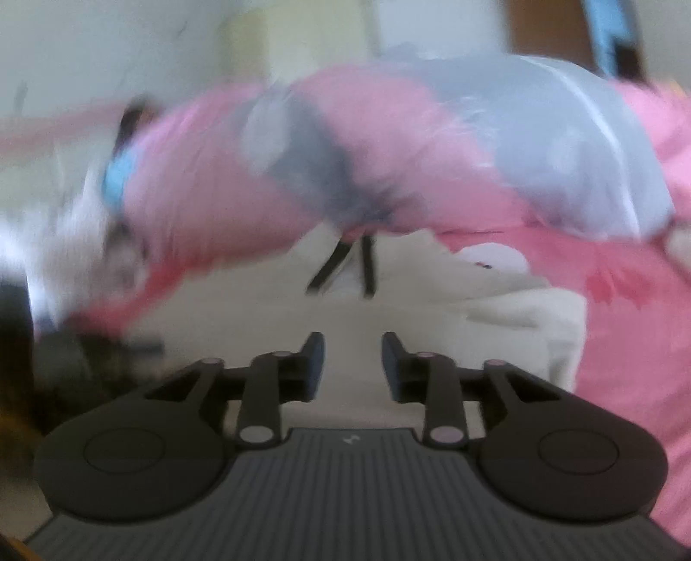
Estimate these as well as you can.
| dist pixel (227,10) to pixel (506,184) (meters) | 2.71 |
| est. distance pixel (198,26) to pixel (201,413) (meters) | 2.53 |
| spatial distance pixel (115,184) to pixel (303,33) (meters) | 1.89 |
